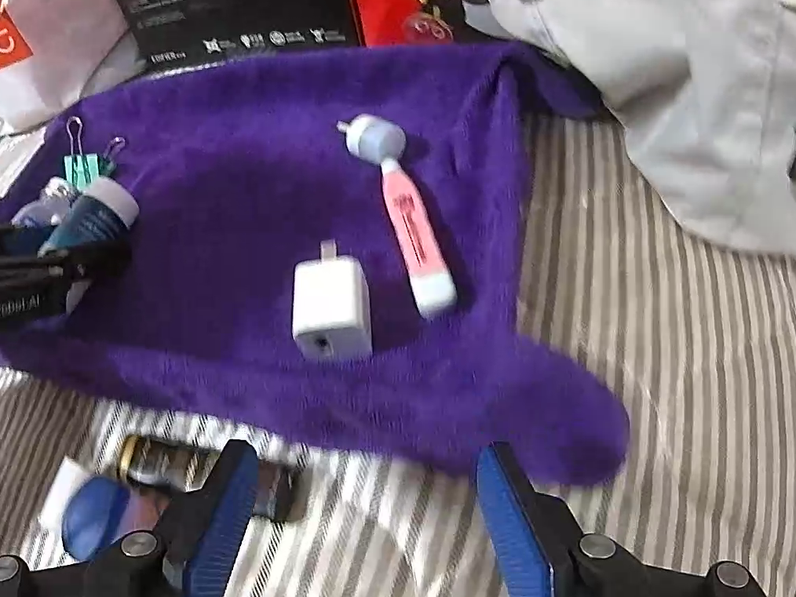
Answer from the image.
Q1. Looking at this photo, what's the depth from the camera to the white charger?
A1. Looks like 17.3 centimeters.

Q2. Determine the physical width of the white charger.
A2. About 2.7 centimeters.

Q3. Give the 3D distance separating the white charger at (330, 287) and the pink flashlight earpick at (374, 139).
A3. Just about 9.3 centimeters.

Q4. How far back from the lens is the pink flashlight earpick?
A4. It's roughly 22.3 centimeters from the lens.

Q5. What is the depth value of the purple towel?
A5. Roughly 26.0 centimeters from the viewpoint.

